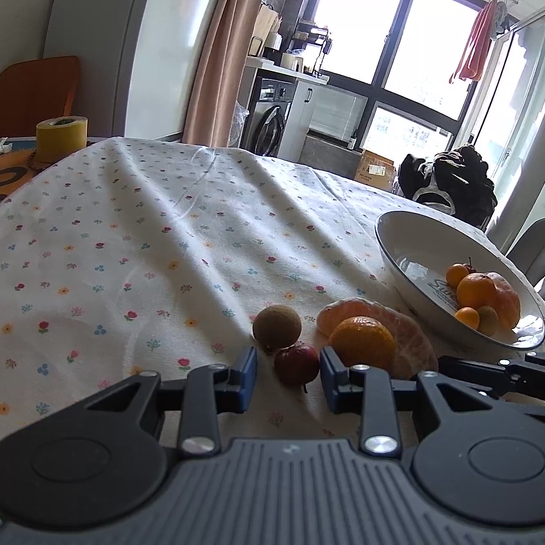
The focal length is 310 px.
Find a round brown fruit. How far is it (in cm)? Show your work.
Position in the image: (296, 364)
Opposite edges: (289, 347), (305, 384)
Size in pixels = √((305 - 289)² + (384 - 347)²) = 40 px
Physical size ≈ 2.1 cm
Depth = focal length · physical size / size in pixels = 310 · 2.1 / 40 = 16.3 cm
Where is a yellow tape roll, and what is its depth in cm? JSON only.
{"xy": [61, 137], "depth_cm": 29.9}
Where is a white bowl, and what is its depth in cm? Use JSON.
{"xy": [419, 247], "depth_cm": 32.6}
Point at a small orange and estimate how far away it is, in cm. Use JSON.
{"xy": [476, 292], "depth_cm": 25.4}
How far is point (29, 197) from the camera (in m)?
0.217
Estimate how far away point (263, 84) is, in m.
1.424
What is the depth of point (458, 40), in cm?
174.2
